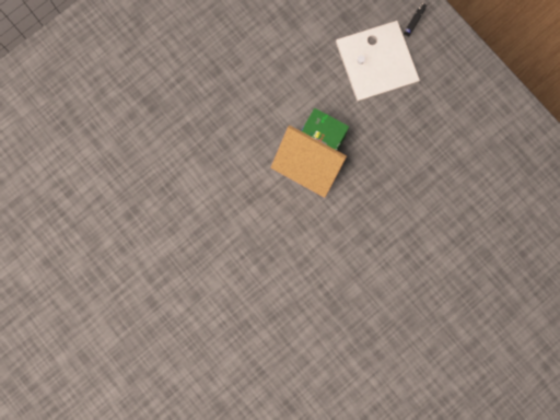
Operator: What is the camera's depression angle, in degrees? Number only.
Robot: 81
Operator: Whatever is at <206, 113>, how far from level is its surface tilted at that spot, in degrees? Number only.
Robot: 0
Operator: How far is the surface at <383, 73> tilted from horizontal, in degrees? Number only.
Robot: 0
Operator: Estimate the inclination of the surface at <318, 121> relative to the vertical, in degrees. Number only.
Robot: 90
